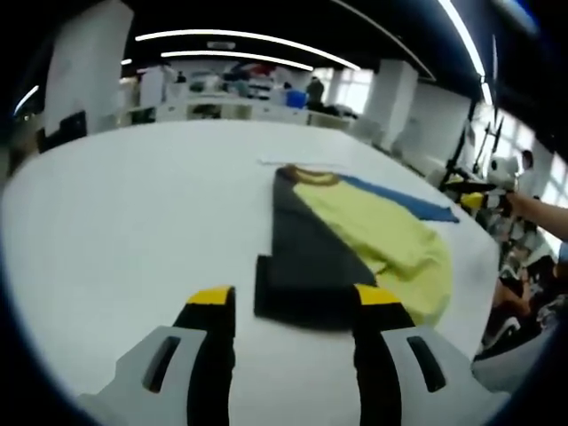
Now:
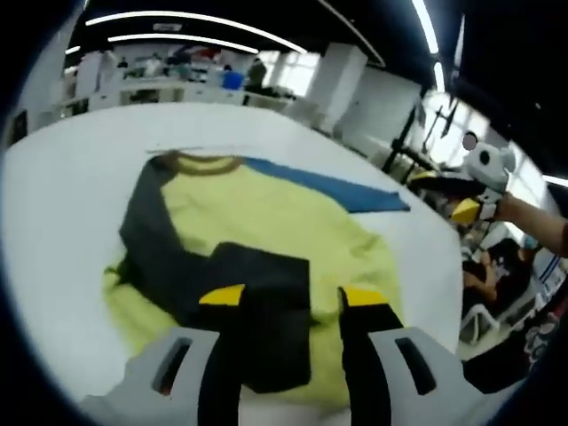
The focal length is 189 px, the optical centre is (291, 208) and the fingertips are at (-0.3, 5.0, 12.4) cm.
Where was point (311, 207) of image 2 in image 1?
[394, 213]
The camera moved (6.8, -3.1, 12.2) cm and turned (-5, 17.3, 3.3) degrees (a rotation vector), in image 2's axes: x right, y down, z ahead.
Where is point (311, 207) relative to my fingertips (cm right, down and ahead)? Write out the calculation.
Same point in image 1: (394, 213)
Lens distortion: too large to triangulate
Estimated depth ≈ 27.4 cm
Right of the camera = (x - centre x) × depth / focal length = (311 - 291) × 27.4 / 189 = 2.9 cm
Down from the camera = (y - centre y) × depth / focal length = (207 - 208) × 27.4 / 189 = -0.1 cm
Offset = (right, down, depth) - fingertips = (2.9, -0.1, 27.4) - (-0.3, 5.0, 12.4) = (3.2, -5.1, 15.0) cm
Between the fingers? no
